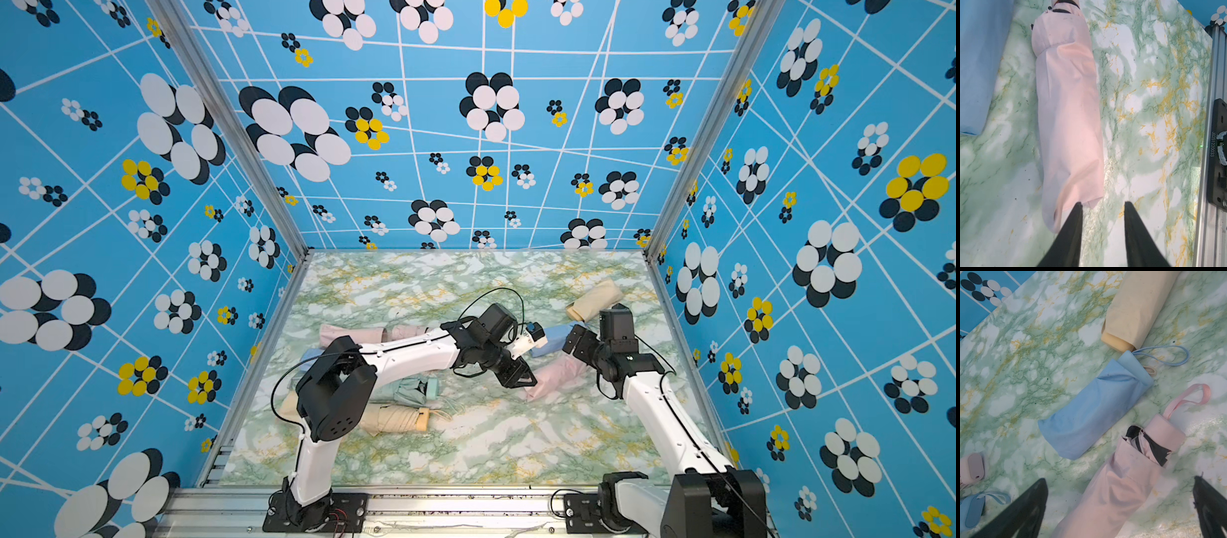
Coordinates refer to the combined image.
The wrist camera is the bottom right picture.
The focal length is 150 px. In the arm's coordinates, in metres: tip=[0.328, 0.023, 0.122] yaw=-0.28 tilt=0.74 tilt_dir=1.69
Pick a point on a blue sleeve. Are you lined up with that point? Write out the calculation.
Blue sleeve: at (1096, 409)
Where the gripper would land if lowered vertically: (1137, 467)
Error right in the image ≈ -0.051 m
Error up in the image ≈ 0.059 m
Image right, in the arm's axes = (cos(yaw), sin(yaw)) = (cos(-0.28), sin(-0.28)) = (0.961, -0.276)
Image up, in the arm's axes = (-sin(yaw), cos(yaw)) = (0.276, 0.961)
Move = error right * image right + error up * image up = -0.051 * (0.961, -0.276) + 0.059 * (0.276, 0.961) = (-0.033, 0.071) m
Goal = tip + move = (0.328, 0.023) + (-0.033, 0.071) = (0.295, 0.094) m
Distance to move = sqrt((-0.033)^2 + 0.071^2) = 0.078 m
Lined up (within 0.02 m)? 0.078 >= 0.02, so no
